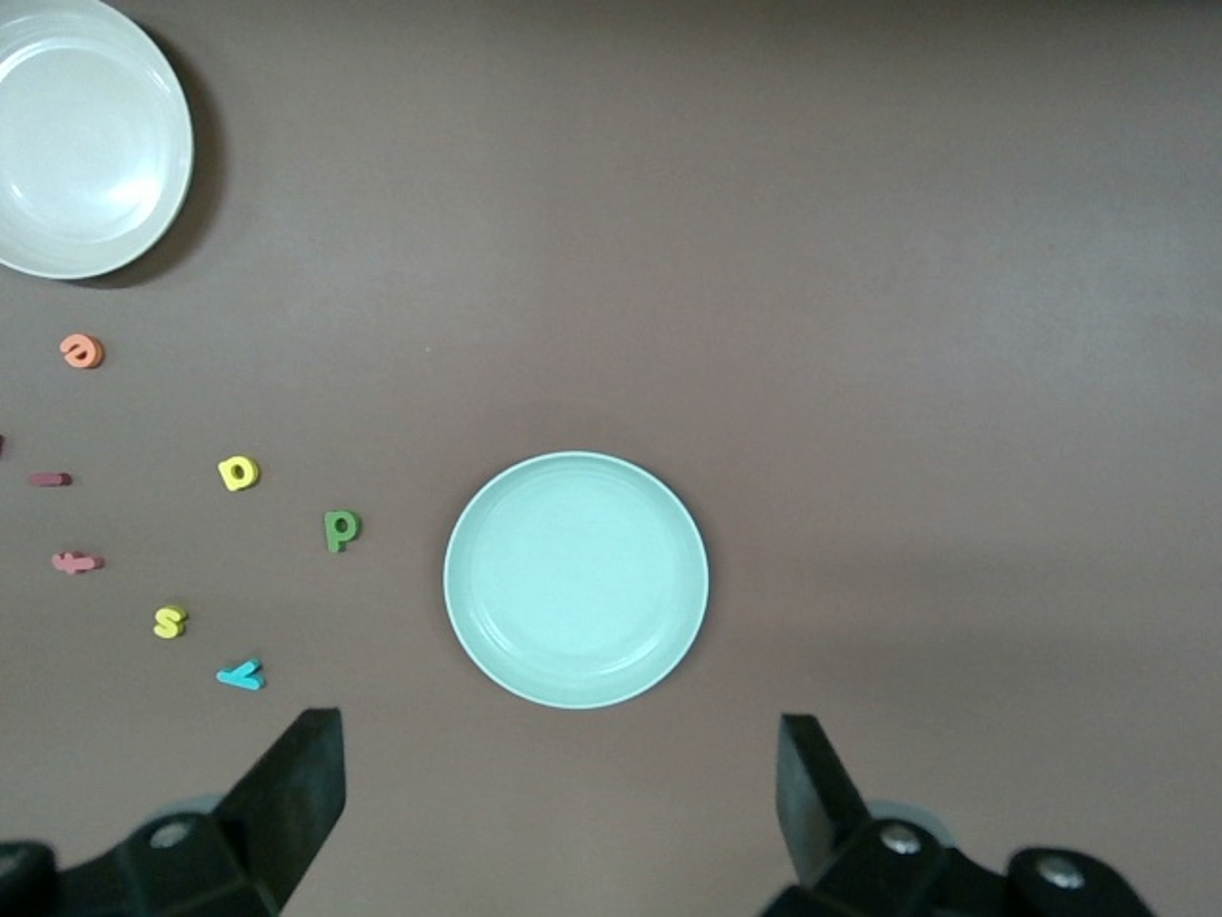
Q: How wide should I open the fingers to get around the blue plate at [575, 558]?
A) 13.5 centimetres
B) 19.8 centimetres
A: B
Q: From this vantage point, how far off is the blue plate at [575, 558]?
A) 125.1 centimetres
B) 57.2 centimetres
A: B
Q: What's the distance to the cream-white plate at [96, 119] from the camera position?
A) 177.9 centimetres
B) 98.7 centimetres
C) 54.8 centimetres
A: C
